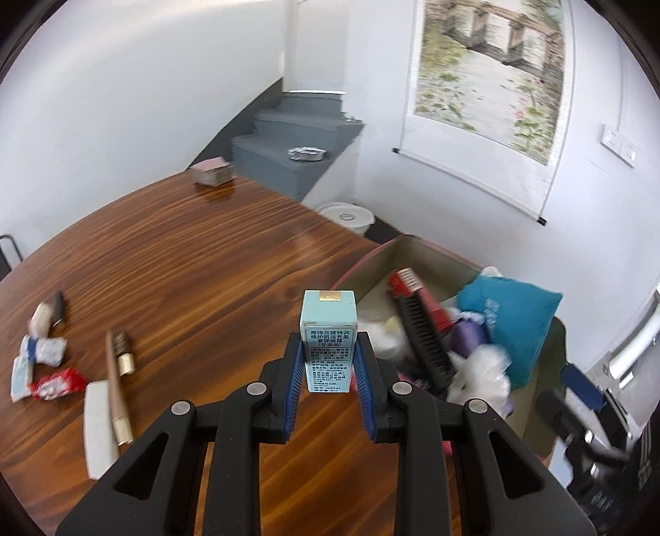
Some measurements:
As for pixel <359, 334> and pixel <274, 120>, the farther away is pixel <274, 120>.
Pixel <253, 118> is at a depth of 165.9 cm.
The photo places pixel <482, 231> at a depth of 96.4 cm.
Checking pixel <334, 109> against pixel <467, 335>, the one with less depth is pixel <467, 335>.
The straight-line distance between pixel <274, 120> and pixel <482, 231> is 148.9 cm.
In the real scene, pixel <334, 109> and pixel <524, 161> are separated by 117.7 cm, point to point.
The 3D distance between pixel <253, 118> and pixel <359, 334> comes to 207.6 cm.
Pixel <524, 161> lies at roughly 67.4 cm from the camera.
